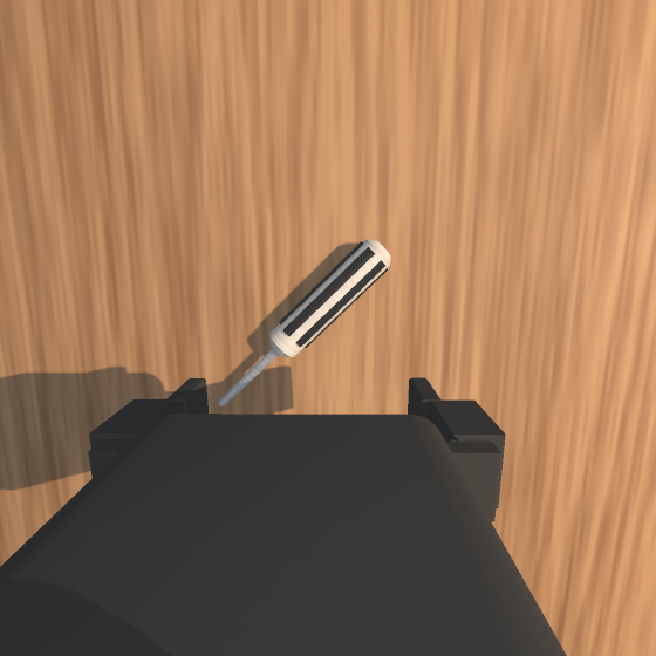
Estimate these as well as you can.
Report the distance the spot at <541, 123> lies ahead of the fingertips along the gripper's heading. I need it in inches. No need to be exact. 2in.
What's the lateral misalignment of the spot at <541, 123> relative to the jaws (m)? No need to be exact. 0.10m right.
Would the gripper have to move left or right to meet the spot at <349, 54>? Right.
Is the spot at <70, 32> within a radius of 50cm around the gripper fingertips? Yes.
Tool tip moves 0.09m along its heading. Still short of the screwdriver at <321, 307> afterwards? No.
